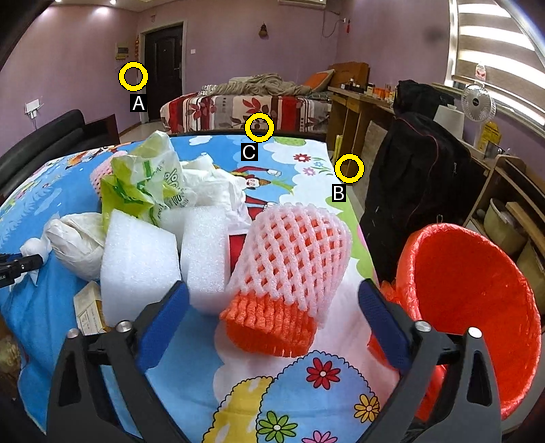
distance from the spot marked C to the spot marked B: 1.11 metres
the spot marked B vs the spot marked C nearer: The spot marked B
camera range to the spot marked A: 2.53 metres
